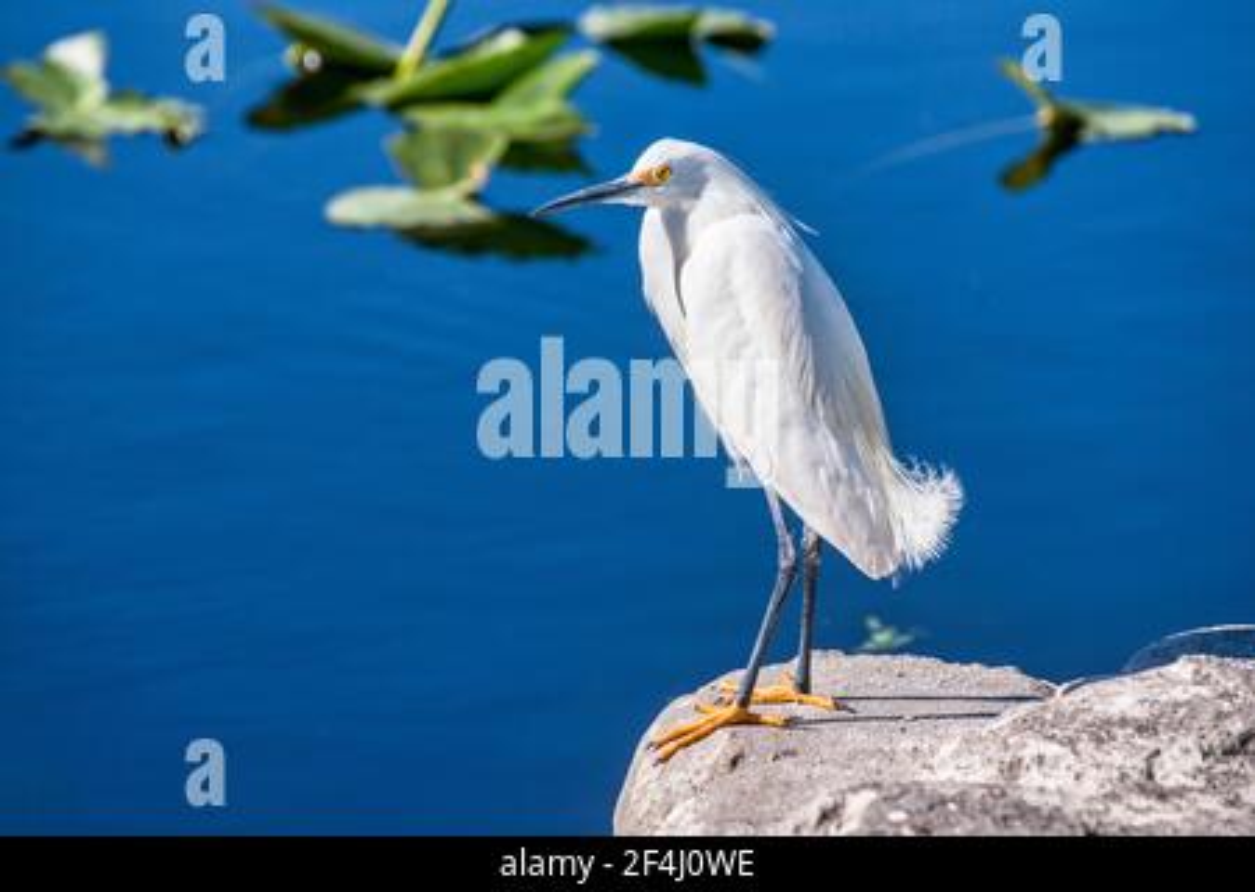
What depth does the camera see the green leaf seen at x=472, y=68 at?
2.45 m

